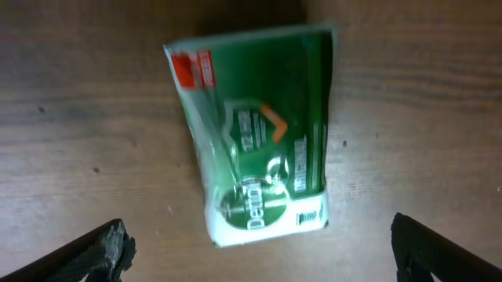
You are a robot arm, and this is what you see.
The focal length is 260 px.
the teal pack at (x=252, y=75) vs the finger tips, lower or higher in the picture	higher
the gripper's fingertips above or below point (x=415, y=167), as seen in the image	below
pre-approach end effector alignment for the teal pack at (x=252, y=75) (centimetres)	0.1 right; 5.6 up
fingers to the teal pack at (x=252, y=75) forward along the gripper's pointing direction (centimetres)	0.9
